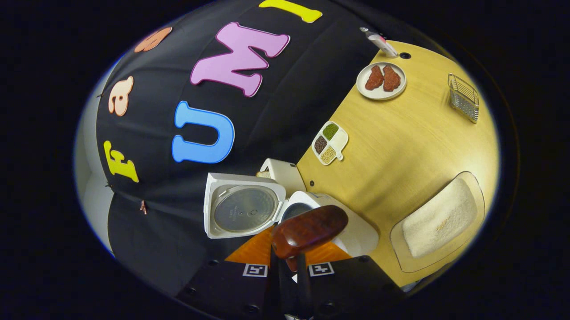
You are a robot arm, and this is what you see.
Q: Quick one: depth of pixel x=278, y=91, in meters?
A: I'd say 0.508 m.
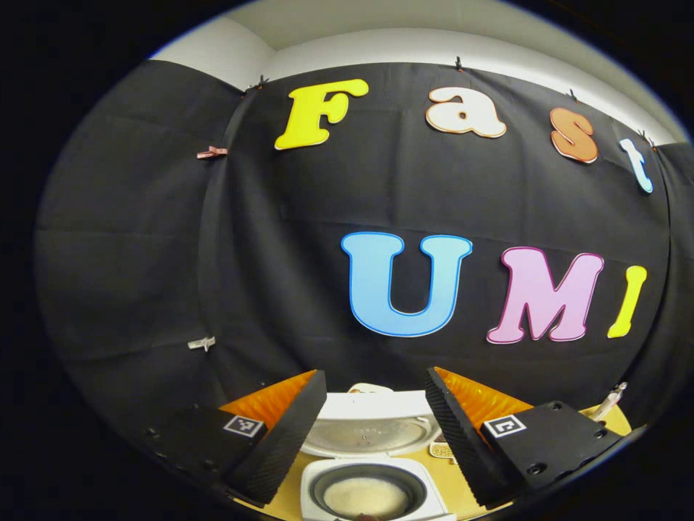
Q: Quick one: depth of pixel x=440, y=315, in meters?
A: I'd say 0.529 m.
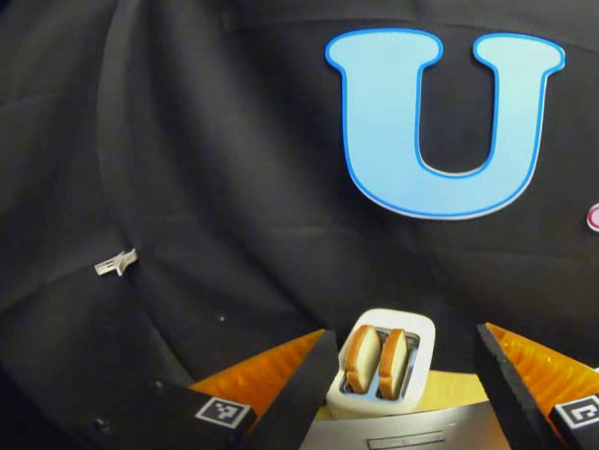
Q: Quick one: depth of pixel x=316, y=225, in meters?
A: I'd say 0.500 m.
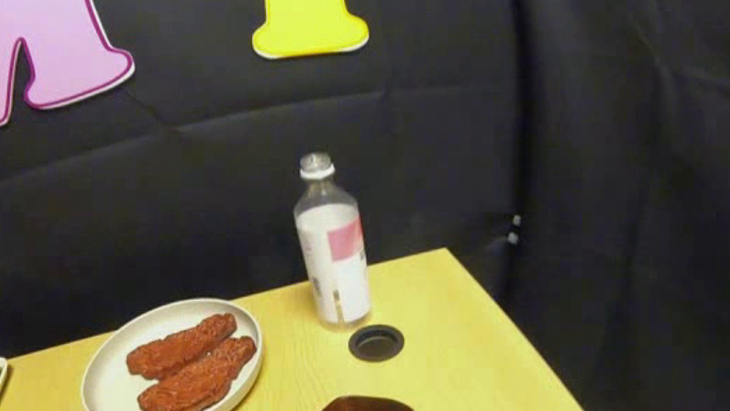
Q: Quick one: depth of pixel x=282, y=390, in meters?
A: I'd say 0.367 m.
